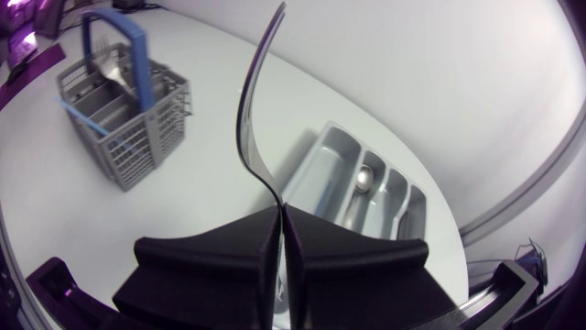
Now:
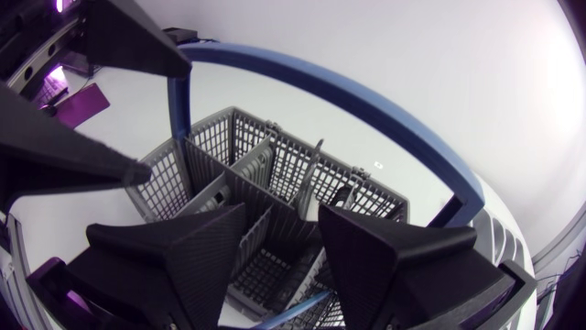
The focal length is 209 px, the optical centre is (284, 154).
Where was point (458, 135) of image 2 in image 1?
[358, 82]
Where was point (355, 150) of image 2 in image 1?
[227, 80]
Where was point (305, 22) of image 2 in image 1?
out of view
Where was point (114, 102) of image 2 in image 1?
[70, 54]
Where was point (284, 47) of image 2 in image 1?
[208, 8]
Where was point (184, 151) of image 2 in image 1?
[89, 65]
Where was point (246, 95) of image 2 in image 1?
[160, 44]
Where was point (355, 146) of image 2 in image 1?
[229, 77]
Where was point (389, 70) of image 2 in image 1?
[288, 22]
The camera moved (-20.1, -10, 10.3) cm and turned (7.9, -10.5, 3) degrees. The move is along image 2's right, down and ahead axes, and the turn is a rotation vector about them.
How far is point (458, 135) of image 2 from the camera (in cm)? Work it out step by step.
Same point in image 1: (358, 82)
Lens distortion: too large to triangulate
Estimated depth ≈ 47.0 cm
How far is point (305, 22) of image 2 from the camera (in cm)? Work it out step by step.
Same point in image 1: out of view, so can't triangulate
Estimated depth ≈ 56.6 cm
